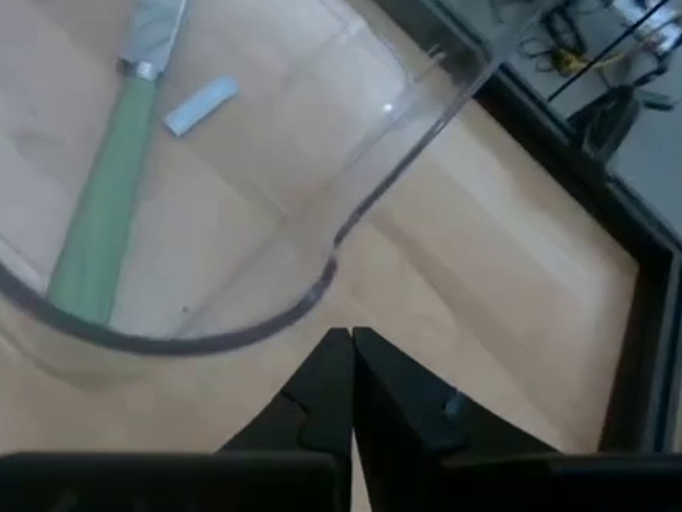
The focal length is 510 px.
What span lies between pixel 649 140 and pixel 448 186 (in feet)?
7.70

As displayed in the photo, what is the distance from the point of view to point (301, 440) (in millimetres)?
60

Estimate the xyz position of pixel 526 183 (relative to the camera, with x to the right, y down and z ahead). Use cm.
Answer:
(10.2, -4.0, 29.0)

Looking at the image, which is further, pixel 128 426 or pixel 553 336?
pixel 553 336

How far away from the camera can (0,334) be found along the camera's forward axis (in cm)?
13.8

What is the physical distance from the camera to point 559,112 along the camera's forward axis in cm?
30.2

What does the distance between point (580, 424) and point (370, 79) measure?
0.631 ft

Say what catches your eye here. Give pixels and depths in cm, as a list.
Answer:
- green-handled knife (112, 194): 17.0 cm

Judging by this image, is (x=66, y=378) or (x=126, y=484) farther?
(x=66, y=378)

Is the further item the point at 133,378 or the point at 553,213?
the point at 553,213

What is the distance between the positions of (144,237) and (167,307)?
0.086ft

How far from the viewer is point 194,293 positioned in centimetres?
17.2

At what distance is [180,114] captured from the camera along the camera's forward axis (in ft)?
0.64

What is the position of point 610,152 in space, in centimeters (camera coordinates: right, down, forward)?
(14.9, -5.8, 29.6)

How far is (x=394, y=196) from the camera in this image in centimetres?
23.7

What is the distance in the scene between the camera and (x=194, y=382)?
0.16m

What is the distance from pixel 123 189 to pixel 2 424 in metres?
0.08

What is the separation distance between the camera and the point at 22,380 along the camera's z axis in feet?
0.45
